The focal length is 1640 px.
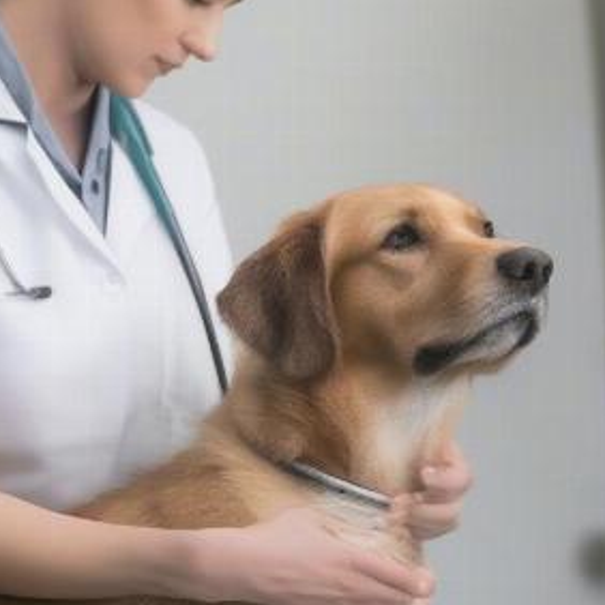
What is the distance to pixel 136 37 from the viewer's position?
1.27 m

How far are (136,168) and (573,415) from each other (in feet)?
3.87

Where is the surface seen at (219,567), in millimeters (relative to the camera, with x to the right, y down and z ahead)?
(-51, 165, 1012)

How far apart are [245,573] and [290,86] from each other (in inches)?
51.7

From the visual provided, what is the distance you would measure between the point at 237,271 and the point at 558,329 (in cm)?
127

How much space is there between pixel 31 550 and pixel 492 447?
1.38 meters

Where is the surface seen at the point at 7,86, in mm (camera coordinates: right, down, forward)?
(-229, -167, 1289)

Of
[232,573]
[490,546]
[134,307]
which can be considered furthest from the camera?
[490,546]

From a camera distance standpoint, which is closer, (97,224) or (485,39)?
(97,224)

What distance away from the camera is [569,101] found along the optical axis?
2.45m

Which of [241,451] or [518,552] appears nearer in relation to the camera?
[241,451]

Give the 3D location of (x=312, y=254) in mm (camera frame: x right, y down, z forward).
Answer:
(7, -35, 1202)

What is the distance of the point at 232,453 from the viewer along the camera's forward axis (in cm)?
116

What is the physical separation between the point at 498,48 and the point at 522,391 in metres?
0.50

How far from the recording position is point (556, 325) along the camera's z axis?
2.40 metres

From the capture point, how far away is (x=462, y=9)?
7.91 ft

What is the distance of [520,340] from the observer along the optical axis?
1171 mm

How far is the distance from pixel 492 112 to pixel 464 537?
0.61 m

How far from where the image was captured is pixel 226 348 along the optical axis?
1422 millimetres

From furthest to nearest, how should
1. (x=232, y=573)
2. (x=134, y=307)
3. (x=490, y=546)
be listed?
1. (x=490, y=546)
2. (x=134, y=307)
3. (x=232, y=573)

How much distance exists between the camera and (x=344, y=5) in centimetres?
232

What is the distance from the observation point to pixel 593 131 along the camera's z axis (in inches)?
96.8
